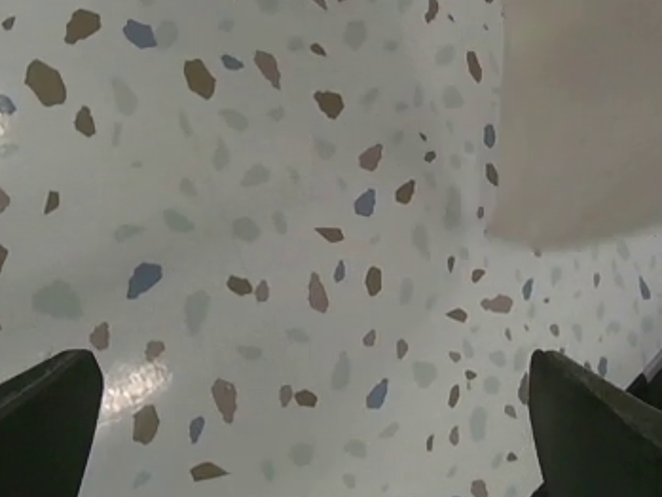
Pixel <448, 310> is more remote from the camera than pixel <211, 90> by 0.09 metres.
Ranking pixel <86, 490> and pixel <386, 380> by depth, the farther comes out as pixel <386, 380>.
In this photo, of pixel <427, 160> and pixel <154, 21>, the more distant one is pixel <427, 160>.
Pixel <253, 110> has a depth from the camera of 0.36 metres.
The 3D distance between pixel <211, 90> and pixel <86, 490> comes to 0.18 metres.
